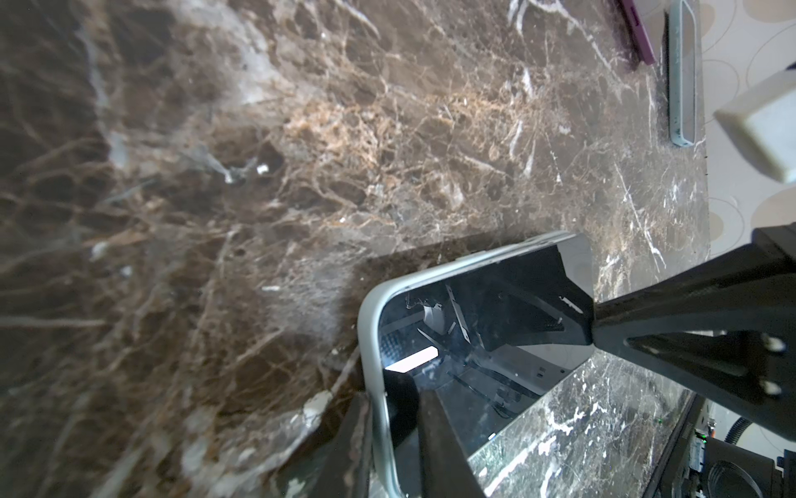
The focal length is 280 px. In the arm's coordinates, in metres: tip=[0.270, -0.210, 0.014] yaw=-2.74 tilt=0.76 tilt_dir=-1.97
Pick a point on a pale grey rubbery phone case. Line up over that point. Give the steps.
Pale grey rubbery phone case: at (365, 328)
Going straight down, the gripper lands at: (392, 410)
Error right in the picture ≈ -0.009 m
Error up in the picture ≈ 0.027 m
Picture right, in the arm's axes = (cos(yaw), sin(yaw)) = (cos(-2.74), sin(-2.74)) = (-0.920, -0.391)
Picture up, in the arm's axes = (-sin(yaw), cos(yaw)) = (0.391, -0.920)
Move = error right * picture right + error up * picture up = -0.009 * (-0.920, -0.391) + 0.027 * (0.391, -0.920) = (0.019, -0.021) m
Goal = tip + move = (0.270, -0.210) + (0.019, -0.021) = (0.289, -0.231) m
Length of the move = sqrt(0.019^2 + (-0.021)^2) = 0.028 m
Already lined up (within 0.02 m)? 0.028 >= 0.02, so no
